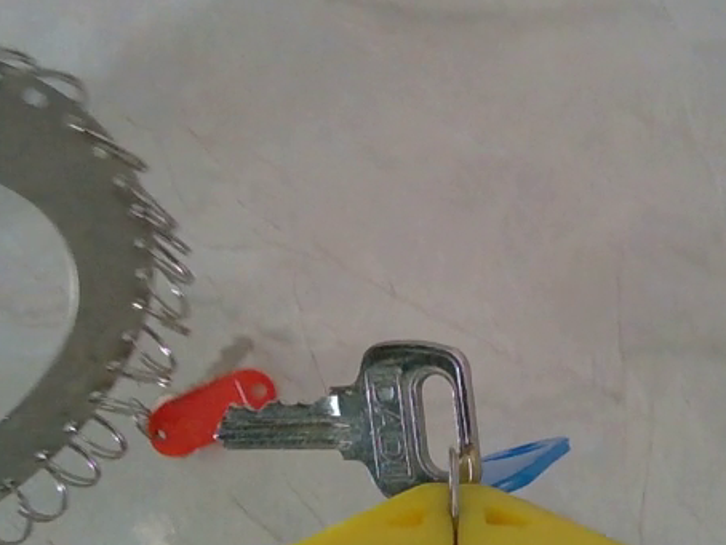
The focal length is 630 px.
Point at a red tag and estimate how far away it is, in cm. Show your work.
Position in the image: (184, 424)
Edge pixels: (151, 439), (272, 383)
Size in the image = sqrt((272 - 151)**2 + (439 - 383)**2) = 133 px
True size ~ 4.9 cm
Distance from the camera = focal length * true size / size in the image = 630 * 4.9 / 133 = 23.2 cm
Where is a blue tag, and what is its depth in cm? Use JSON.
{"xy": [518, 461], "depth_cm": 12.9}
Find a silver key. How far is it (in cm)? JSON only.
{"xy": [368, 417], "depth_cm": 9.9}
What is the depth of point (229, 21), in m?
0.348
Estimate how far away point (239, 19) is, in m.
0.346
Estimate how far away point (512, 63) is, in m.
0.295
